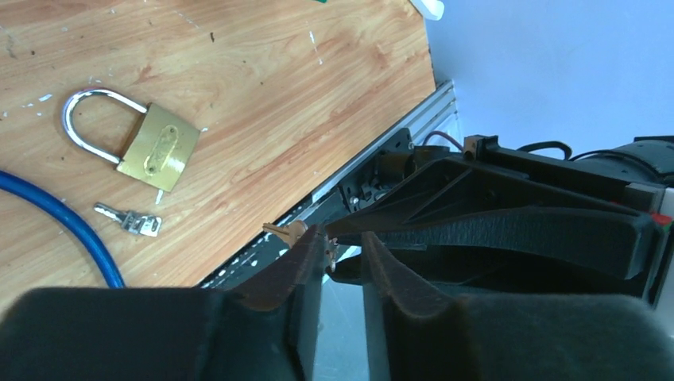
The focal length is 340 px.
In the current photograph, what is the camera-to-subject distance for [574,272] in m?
0.14

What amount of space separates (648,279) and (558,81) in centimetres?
61.6

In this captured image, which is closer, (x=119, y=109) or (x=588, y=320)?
(x=588, y=320)

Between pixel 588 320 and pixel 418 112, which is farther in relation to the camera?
pixel 418 112

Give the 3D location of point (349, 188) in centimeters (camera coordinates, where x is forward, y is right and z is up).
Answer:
(52.1, 0.9, 0.8)

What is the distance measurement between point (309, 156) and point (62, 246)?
277 millimetres

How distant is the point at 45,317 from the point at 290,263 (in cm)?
7.0

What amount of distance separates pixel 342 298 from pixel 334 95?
30.9 centimetres

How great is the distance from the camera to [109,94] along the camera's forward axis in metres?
0.28

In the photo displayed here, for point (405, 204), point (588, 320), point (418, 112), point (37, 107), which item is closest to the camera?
point (588, 320)

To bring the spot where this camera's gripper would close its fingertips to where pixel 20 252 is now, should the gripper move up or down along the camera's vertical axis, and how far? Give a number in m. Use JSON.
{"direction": "down", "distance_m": 0.026}

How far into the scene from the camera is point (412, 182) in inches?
7.26

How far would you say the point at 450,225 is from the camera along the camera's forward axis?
14.3 centimetres

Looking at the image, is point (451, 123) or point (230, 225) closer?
point (230, 225)

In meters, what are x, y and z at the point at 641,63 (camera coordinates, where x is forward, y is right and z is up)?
(0.532, 0.469, 0.206)

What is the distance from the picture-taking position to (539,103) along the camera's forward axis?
65.9cm

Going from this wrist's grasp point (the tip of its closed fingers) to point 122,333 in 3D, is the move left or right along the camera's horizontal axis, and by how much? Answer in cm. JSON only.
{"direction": "left", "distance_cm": 2.0}

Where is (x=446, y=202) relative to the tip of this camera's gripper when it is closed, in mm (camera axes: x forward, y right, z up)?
(18, 51, 15)

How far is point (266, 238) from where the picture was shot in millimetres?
425

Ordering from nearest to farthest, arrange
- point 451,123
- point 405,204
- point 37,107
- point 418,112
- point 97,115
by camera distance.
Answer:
point 405,204, point 37,107, point 97,115, point 418,112, point 451,123

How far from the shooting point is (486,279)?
0.500ft

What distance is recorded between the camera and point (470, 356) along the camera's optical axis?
0.03 m

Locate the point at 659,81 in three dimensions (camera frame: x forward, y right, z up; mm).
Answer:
(532, 495, 177)

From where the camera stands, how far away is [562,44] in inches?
22.92

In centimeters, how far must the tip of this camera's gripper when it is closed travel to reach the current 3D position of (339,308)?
42.5

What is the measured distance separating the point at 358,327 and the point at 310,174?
11.37 inches

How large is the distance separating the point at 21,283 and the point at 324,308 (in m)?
0.35
